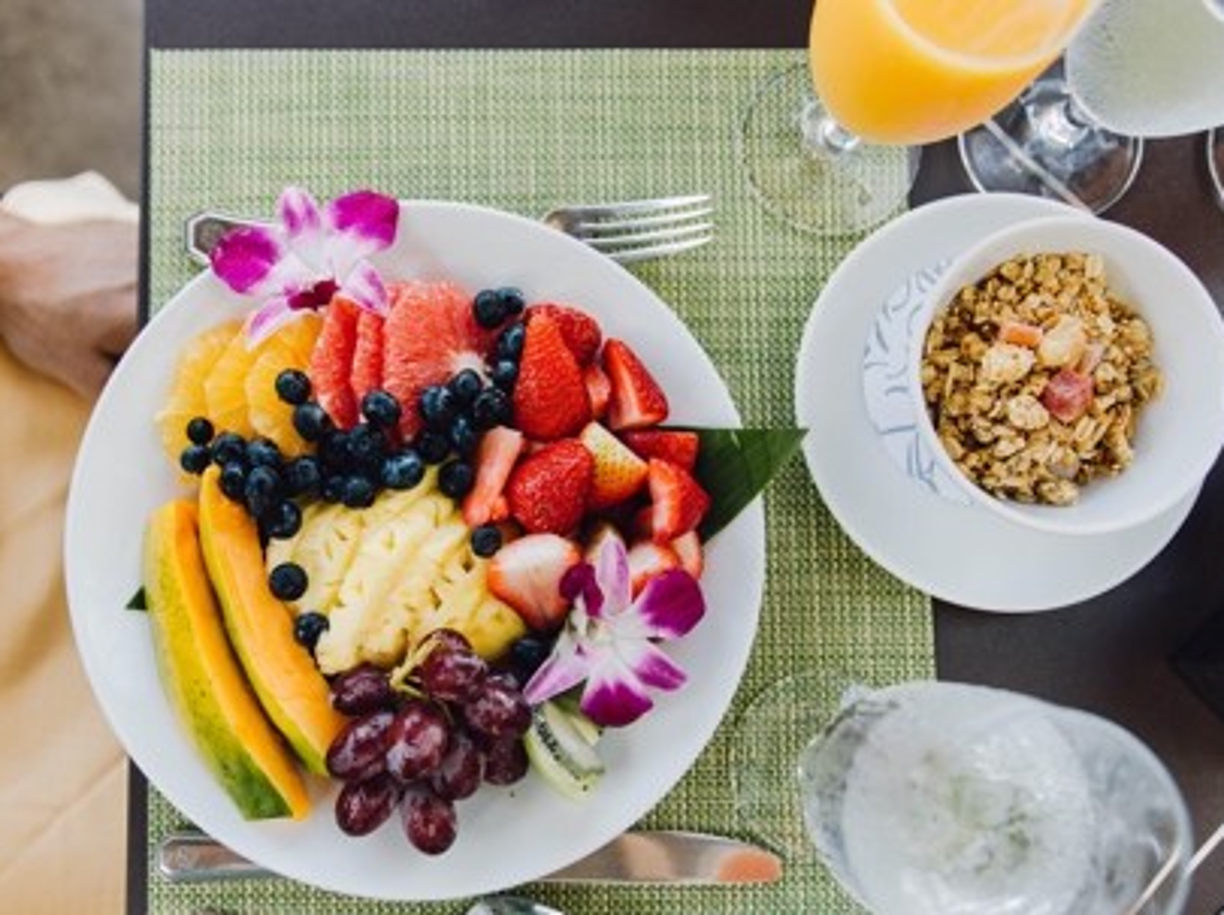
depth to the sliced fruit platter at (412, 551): 0.591 m
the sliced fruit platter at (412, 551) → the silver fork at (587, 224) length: 0.160 m
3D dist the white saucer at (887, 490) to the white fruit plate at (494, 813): 0.198 m
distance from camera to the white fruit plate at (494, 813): 0.602 m
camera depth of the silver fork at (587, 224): 0.651 m
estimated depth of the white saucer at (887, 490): 0.628 m
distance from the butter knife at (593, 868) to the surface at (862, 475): 0.186 m
